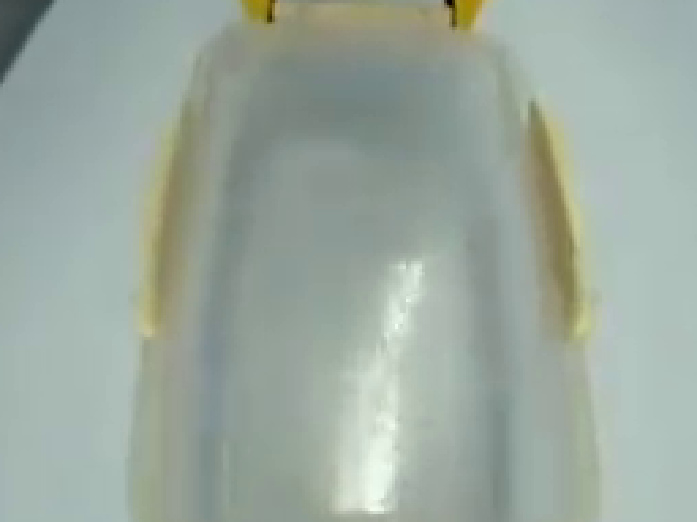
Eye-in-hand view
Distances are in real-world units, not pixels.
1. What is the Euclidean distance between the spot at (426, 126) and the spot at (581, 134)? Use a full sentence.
distance from the spot at (426, 126) to the spot at (581, 134) is roughly 3.8 in
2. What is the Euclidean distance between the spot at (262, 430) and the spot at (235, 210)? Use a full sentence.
distance from the spot at (262, 430) to the spot at (235, 210) is roughly 3.1 in
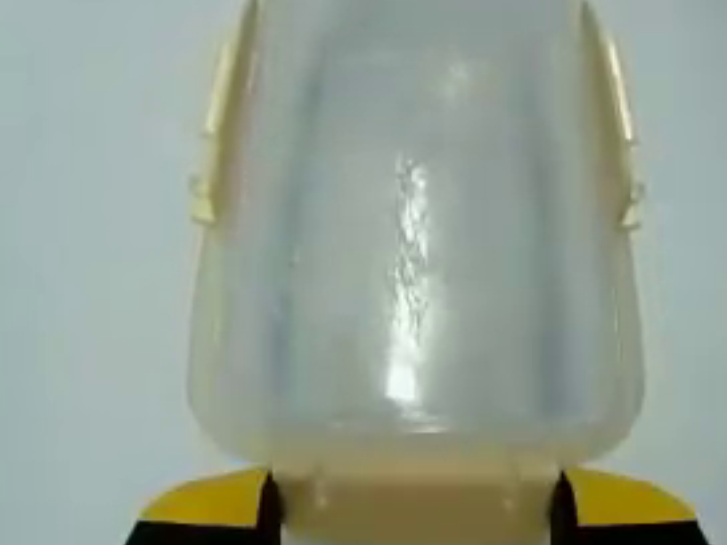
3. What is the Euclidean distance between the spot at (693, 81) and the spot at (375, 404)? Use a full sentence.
distance from the spot at (693, 81) to the spot at (375, 404) is roughly 8.9 in
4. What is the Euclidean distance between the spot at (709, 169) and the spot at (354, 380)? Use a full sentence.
distance from the spot at (709, 169) to the spot at (354, 380) is roughly 7.4 in
